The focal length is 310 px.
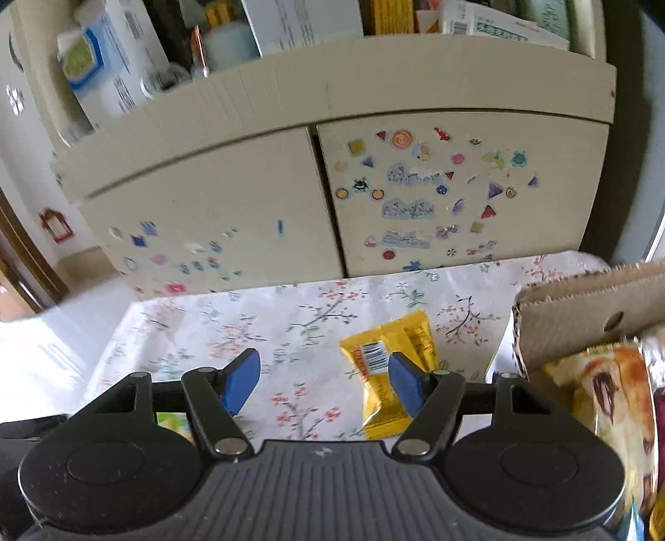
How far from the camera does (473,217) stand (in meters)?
0.238

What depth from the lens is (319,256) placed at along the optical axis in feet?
0.914

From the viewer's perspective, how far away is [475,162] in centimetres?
20.4

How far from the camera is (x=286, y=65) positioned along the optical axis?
0.167 metres

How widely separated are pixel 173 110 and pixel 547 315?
0.279m

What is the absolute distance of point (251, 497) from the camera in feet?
0.139

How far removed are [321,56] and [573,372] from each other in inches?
9.55

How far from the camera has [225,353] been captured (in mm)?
256

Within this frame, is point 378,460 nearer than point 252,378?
Yes

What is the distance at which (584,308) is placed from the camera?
12.6cm

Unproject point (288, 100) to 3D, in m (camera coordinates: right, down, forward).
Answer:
(-0.024, -0.126, 0.184)

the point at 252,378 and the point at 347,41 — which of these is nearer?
the point at 252,378

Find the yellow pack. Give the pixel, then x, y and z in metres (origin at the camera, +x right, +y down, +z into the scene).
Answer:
(379, 400), at (0.034, 0.070, 0.175)

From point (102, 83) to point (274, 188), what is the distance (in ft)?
0.655

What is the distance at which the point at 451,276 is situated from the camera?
266 millimetres

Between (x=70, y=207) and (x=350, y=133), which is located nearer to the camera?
(x=350, y=133)

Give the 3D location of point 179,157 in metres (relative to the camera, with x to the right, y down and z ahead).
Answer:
(-0.116, -0.102, 0.214)

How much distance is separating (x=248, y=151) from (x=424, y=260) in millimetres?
181
